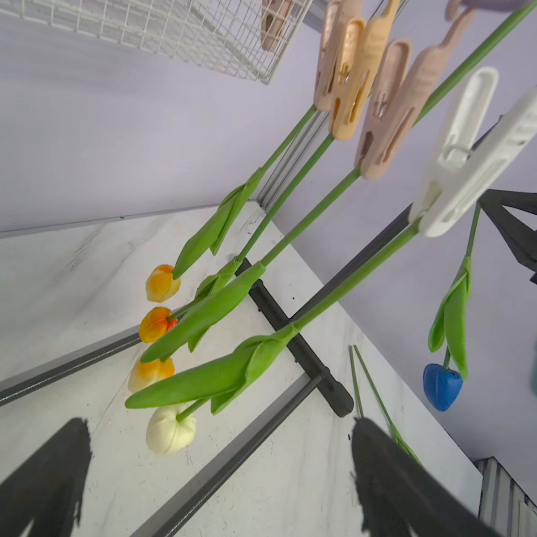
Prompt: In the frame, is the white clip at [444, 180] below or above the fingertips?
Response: above

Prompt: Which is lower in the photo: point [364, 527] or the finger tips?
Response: point [364, 527]

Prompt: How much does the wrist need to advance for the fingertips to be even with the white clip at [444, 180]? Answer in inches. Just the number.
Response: 2.7

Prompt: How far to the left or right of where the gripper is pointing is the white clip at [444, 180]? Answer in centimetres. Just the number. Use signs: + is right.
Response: +9.4

